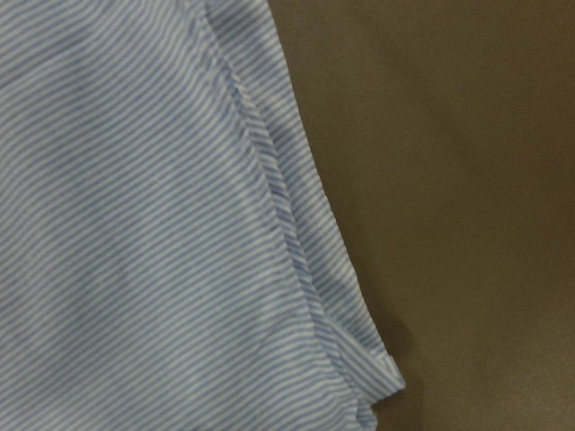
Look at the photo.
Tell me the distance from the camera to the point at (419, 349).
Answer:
Approximately 149 mm.
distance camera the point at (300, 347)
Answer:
About 140 mm from the camera.
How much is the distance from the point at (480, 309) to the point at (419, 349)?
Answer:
Roughly 26 mm.
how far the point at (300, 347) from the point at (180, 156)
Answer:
Best guess: 76 mm.
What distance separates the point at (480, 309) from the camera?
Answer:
It's about 148 mm away.
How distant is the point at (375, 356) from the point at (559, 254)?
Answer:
My estimate is 75 mm.
